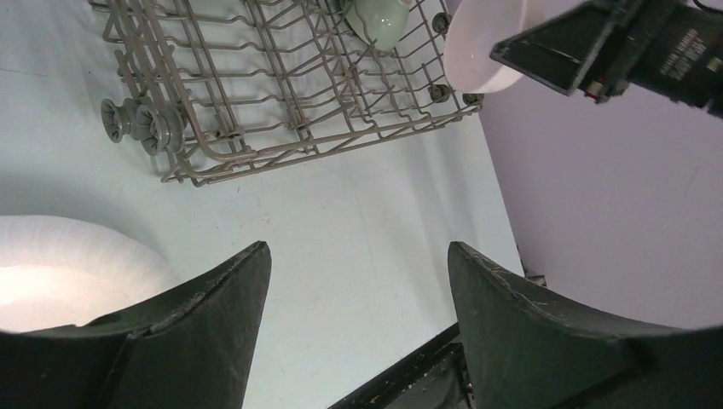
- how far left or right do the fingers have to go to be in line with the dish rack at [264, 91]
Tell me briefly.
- Looks like 10.1 centimeters to the left.
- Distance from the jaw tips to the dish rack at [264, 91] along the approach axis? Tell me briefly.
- Around 25.5 centimeters to go.
